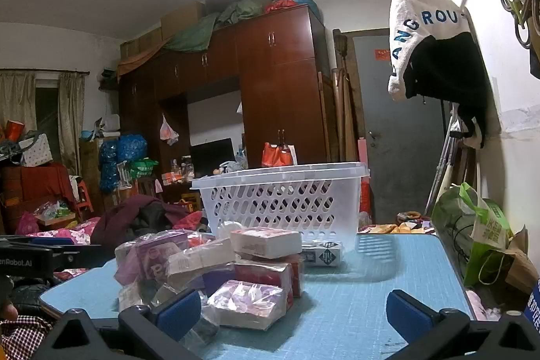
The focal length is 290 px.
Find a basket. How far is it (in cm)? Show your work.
Position in the image: (282, 196)
Edge pixels: (192, 186), (358, 207)
Apparent size = √((358 - 192)² + (207 - 186)²) = 167 px
Actual size ≈ 25.7 cm
Distance from the camera = focal length · actual size / apparent size = 290 · 25.7 / 167 = 44.6 cm
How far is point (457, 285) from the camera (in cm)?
30.6
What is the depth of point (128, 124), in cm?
317.9
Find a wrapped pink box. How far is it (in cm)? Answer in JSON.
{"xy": [248, 304], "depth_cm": 25.3}
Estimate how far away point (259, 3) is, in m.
2.294
